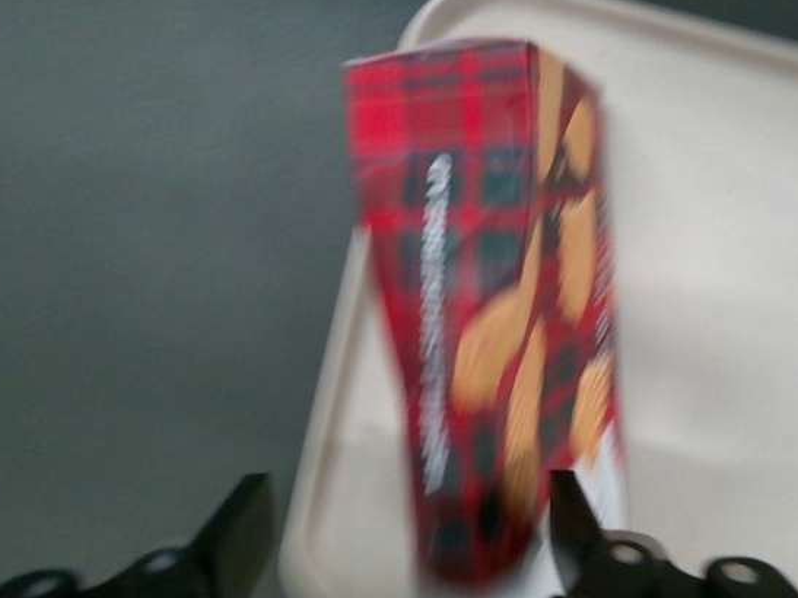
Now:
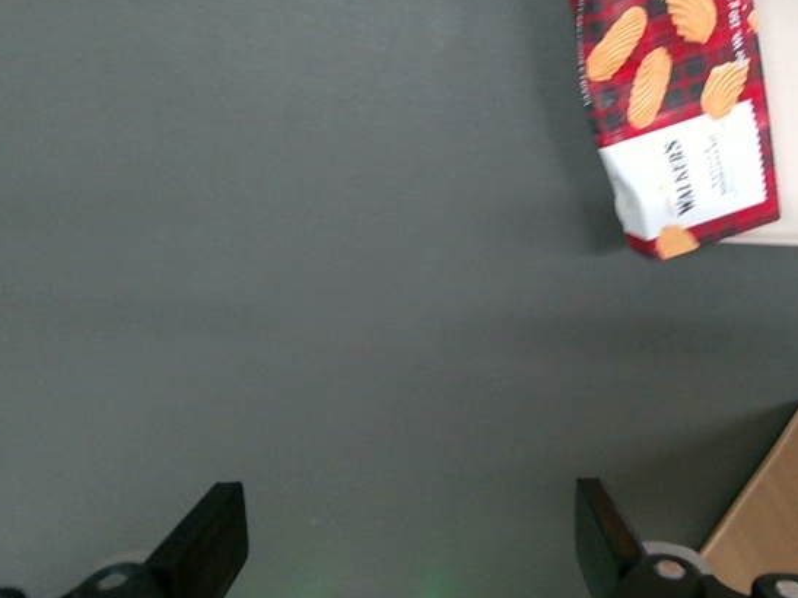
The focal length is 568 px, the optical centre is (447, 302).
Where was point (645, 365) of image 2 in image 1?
out of view
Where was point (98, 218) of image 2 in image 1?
out of view
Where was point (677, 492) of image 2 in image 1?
out of view
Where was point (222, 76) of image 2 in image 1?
out of view
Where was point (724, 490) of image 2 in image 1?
out of view
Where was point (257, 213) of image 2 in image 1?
out of view
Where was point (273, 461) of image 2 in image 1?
out of view
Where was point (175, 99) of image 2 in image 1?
out of view
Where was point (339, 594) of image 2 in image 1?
out of view
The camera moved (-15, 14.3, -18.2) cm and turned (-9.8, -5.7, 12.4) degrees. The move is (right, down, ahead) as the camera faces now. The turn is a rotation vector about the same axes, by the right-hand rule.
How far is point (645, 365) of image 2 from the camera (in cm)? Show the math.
Match in image 1: out of view, so can't triangulate
Estimated depth ≈ 51.0 cm
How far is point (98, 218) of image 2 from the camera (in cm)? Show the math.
Match in image 1: out of view, so can't triangulate
Estimated depth ≈ 50.6 cm
